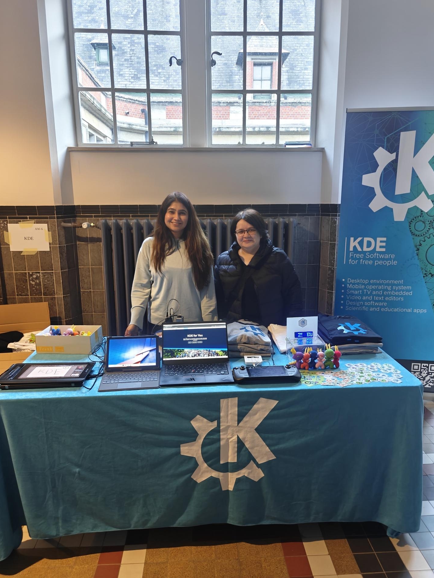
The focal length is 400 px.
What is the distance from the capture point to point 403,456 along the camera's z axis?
63.8 inches

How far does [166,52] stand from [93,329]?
2532mm

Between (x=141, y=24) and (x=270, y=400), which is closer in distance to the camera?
(x=270, y=400)

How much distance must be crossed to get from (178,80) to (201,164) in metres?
0.75

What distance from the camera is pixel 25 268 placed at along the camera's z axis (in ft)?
10.5

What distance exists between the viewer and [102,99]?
339 centimetres

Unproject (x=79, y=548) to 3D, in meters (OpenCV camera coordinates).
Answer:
(-0.60, 1.14, 1.75)

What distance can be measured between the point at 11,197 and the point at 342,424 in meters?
2.90

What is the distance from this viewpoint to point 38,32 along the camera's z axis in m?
2.89

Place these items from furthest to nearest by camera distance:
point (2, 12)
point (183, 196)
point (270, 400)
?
point (2, 12), point (183, 196), point (270, 400)

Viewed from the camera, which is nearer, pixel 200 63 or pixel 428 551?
pixel 428 551

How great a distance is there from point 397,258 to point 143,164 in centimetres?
214

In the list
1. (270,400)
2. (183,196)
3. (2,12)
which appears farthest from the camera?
(2,12)

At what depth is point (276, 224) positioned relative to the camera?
3300 millimetres

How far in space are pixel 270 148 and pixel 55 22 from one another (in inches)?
75.8

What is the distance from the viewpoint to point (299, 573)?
5.26ft

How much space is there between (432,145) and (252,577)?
9.15 ft

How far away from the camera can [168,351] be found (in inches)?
72.0

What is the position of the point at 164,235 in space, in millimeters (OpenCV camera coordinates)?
(-297, -303, 2232)

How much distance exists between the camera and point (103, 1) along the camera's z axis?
319cm

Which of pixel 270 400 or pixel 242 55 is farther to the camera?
pixel 242 55

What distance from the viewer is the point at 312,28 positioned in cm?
331

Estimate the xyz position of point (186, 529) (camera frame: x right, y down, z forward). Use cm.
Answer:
(-14, 111, 183)
